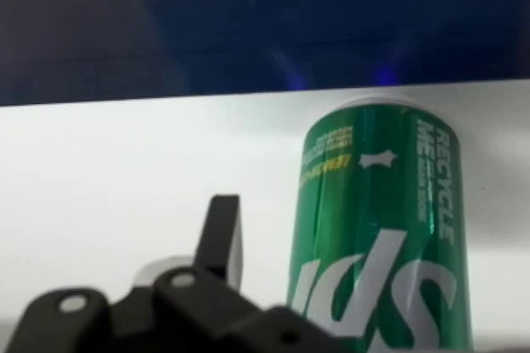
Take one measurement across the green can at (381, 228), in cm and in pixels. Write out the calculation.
True size ≈ 5.4 cm
Opposite edges: (293, 234), (463, 224)
Size in the image = √((463 − 293)² + (234 − 224)²) = 170 px
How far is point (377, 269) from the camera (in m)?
0.177
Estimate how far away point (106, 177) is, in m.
0.277
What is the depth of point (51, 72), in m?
0.248
